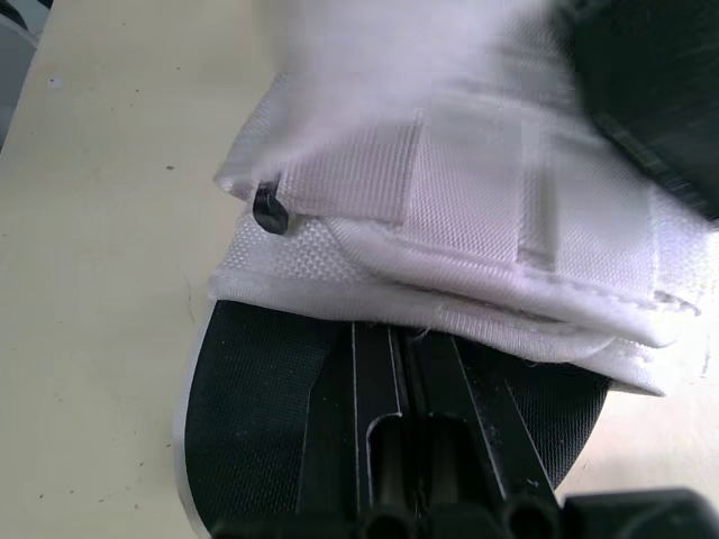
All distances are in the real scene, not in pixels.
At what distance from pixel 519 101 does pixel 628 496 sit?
6.2 cm

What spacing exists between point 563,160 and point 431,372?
0.042 metres

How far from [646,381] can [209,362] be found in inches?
3.29

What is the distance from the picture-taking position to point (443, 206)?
7.0cm

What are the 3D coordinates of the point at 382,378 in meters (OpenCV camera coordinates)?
(0.003, 0.016, 0.065)

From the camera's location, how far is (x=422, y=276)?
0.069m

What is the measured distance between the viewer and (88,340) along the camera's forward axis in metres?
0.138

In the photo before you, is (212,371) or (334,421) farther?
(212,371)

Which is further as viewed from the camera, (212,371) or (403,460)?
(212,371)

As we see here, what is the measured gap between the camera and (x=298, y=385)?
9.3cm

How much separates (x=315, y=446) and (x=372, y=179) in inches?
1.64

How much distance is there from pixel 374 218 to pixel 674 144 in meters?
0.048

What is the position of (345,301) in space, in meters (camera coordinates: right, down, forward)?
(-0.003, 0.005, 0.075)

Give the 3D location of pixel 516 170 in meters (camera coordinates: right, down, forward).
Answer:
(0.026, -0.017, 0.073)

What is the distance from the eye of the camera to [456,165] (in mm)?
73

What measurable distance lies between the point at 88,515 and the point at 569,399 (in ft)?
0.424

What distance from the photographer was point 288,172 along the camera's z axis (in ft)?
0.238

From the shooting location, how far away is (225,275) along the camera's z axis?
0.086m

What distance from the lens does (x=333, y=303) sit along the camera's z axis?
0.076 metres

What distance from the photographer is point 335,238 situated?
0.074m
